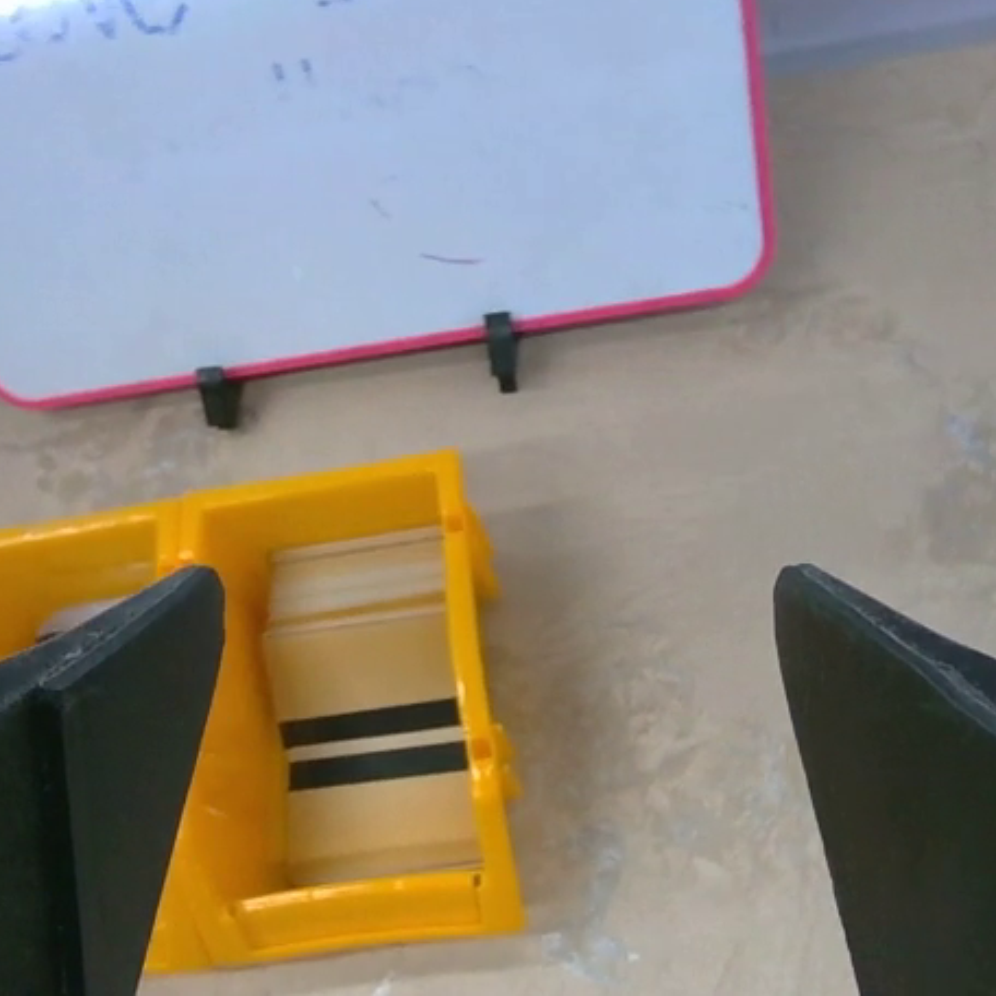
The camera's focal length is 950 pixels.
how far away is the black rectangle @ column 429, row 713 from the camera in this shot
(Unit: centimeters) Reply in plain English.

It's 40.5 cm away.

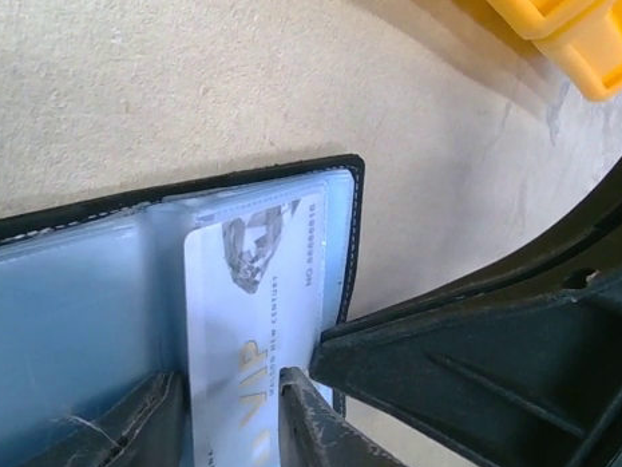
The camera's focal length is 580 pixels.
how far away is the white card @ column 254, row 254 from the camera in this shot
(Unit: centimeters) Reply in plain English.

It's 15.2 cm away.

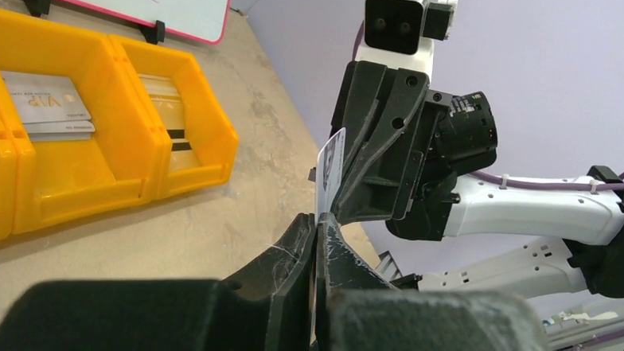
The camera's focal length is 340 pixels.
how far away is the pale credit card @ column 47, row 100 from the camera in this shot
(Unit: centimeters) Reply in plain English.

It's 33.9 cm away.

